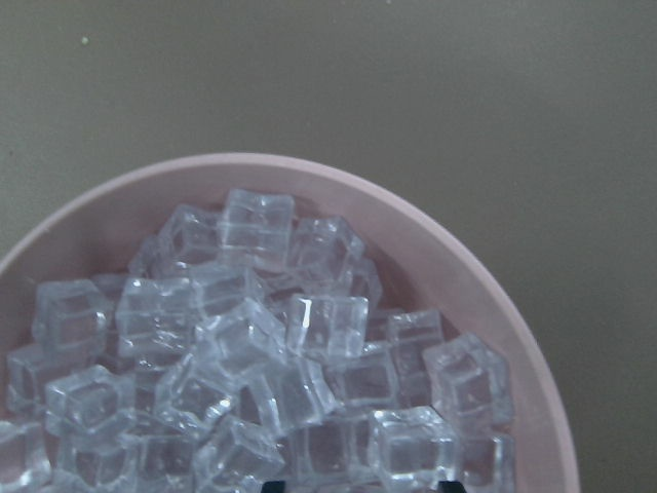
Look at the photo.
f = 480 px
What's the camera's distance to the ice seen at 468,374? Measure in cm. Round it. 16 centimetres
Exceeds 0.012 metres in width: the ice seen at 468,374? Yes
